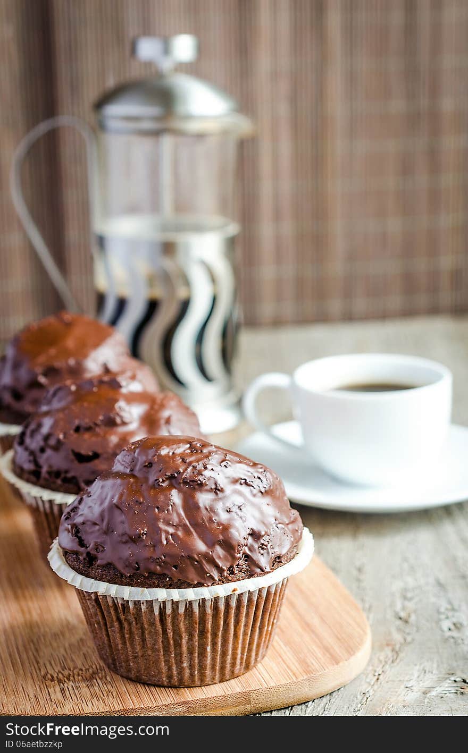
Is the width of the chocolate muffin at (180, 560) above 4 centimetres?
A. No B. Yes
B
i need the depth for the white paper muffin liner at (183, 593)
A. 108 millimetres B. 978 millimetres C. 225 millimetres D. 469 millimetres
D
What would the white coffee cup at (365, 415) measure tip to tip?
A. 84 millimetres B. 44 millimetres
A
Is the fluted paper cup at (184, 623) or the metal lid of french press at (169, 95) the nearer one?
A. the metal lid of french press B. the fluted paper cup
B
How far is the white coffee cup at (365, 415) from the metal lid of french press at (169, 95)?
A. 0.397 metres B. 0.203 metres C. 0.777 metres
B
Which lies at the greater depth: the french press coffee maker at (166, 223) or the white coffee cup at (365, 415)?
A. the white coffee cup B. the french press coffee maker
B
